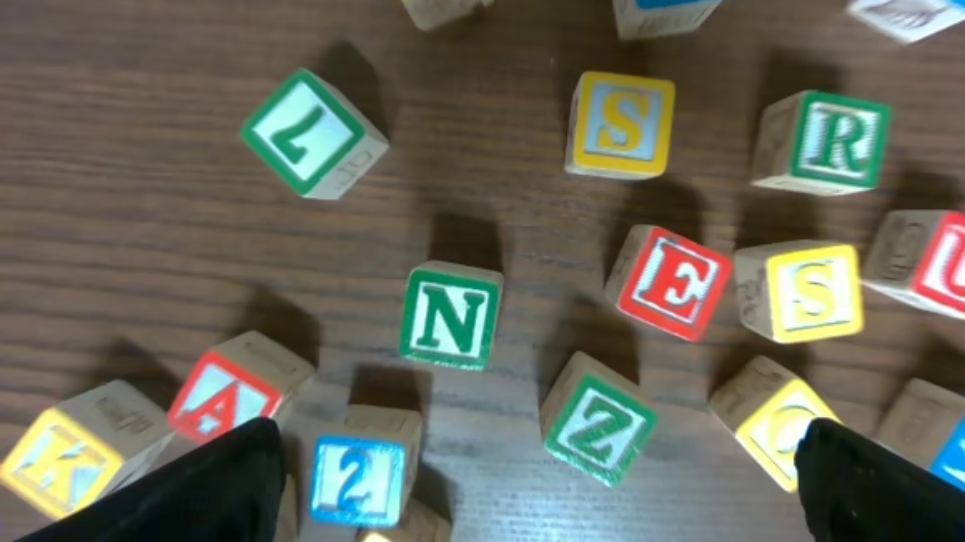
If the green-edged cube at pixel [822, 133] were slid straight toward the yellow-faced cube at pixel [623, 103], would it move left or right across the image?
left

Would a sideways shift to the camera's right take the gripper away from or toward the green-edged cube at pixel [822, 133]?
toward

